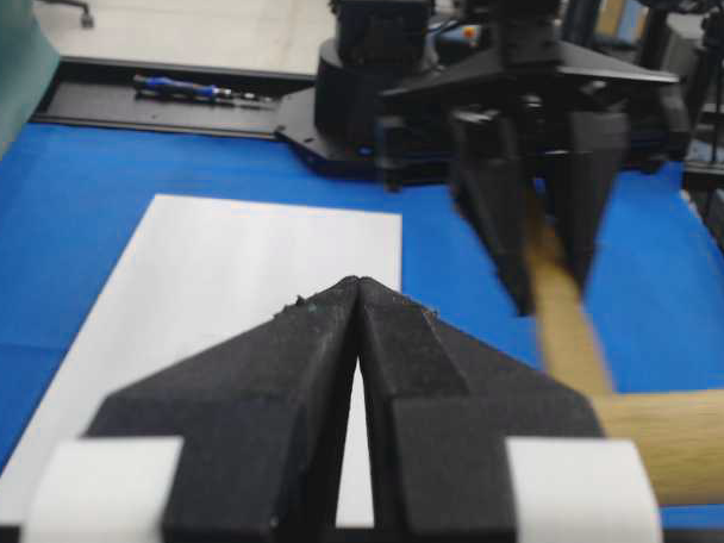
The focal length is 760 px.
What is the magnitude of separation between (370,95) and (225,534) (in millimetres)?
679

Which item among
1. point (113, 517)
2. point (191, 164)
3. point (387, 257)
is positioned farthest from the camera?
point (191, 164)

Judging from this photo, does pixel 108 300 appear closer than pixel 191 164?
Yes

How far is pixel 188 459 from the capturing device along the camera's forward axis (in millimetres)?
76

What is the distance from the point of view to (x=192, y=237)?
0.628 meters

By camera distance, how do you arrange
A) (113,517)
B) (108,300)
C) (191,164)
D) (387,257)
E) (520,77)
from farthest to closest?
(191,164) > (387,257) > (108,300) > (520,77) > (113,517)

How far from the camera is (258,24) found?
127.52 inches

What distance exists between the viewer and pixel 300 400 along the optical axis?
0.087m

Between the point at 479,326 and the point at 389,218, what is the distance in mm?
152

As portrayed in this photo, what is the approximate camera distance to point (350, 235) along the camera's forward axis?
646mm

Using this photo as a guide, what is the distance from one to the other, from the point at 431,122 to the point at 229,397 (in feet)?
0.938

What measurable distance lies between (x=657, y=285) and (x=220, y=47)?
266.1 centimetres

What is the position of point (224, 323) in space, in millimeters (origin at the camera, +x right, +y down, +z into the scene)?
(-98, 37, 540)

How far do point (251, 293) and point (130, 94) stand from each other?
400mm

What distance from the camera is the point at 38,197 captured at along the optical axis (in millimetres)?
665

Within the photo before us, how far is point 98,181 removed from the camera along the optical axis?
0.695 m

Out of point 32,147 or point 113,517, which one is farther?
point 32,147

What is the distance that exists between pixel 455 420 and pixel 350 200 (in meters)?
0.622

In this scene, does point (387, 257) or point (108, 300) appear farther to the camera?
point (387, 257)

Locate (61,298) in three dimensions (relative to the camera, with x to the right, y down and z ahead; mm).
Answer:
(-221, 20, 555)

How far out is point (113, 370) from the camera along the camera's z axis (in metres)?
0.494

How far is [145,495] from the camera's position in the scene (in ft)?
0.234

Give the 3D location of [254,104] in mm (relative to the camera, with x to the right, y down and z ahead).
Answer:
(-122, -189, 857)
